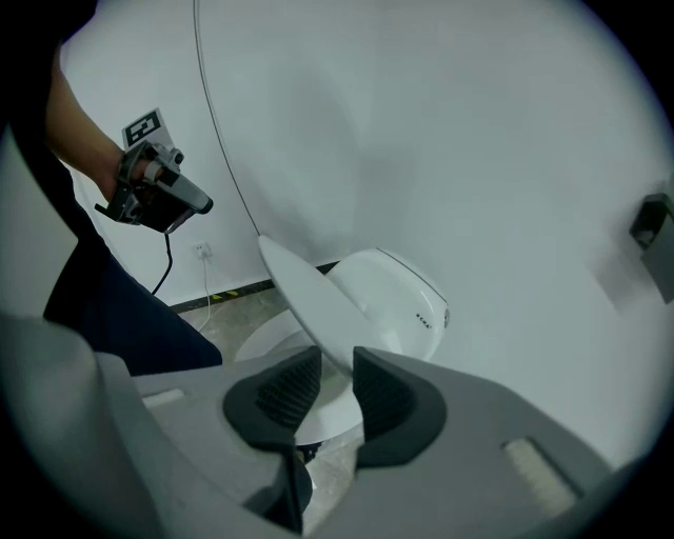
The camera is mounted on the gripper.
distance from camera to the spot at pixel x=284, y=305: 102.1 cm
farther object (the spot at pixel x=248, y=246 | the spot at pixel x=388, y=171): The spot at pixel x=248, y=246
measured depth of the spot at pixel x=418, y=206: 60.3 cm
lens-to-spot at pixel x=273, y=168 distance: 64.2 cm
direct distance the spot at pixel x=345, y=285–the spot at pixel x=273, y=168: 62.9 cm
